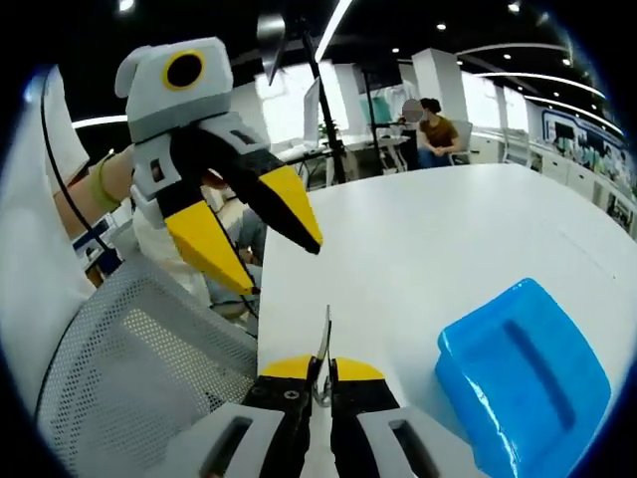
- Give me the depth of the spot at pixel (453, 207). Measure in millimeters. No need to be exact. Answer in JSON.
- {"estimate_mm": 360}
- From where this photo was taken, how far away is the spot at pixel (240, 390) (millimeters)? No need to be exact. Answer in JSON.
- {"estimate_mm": 160}
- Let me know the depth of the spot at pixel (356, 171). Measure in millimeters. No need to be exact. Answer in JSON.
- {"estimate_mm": 2540}
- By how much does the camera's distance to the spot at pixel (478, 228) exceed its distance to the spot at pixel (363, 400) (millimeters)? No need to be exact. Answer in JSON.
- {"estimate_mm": 223}
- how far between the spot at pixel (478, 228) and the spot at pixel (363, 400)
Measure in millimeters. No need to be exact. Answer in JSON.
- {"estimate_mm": 350}
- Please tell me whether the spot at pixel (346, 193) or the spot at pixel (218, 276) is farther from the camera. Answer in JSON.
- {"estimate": "spot at pixel (346, 193)"}
